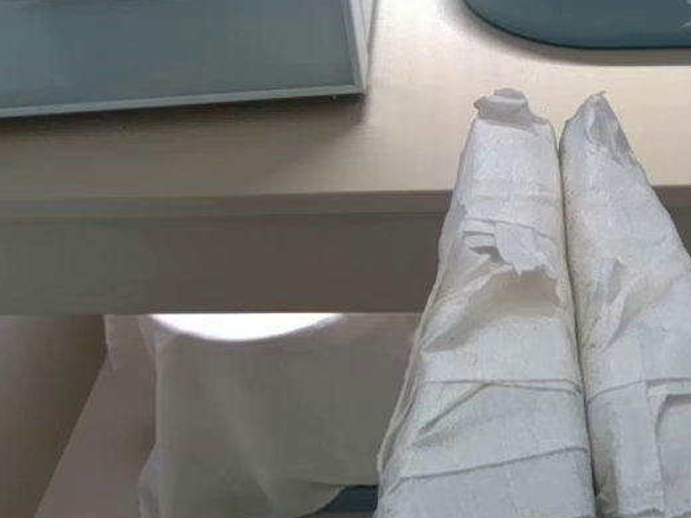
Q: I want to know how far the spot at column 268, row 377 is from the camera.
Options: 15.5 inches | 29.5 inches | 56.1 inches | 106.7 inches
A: 29.5 inches
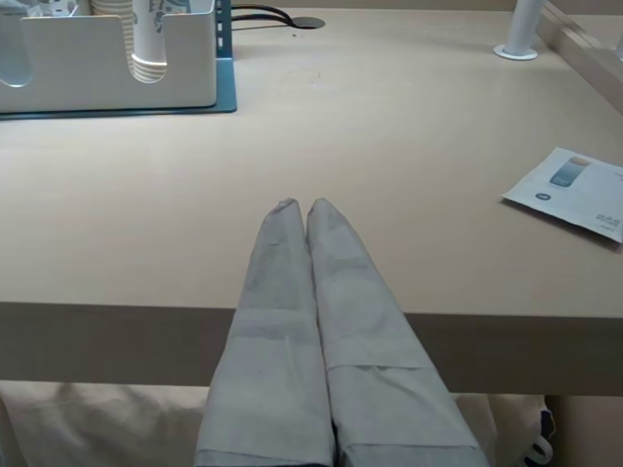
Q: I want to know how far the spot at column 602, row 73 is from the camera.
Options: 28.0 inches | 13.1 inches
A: 28.0 inches
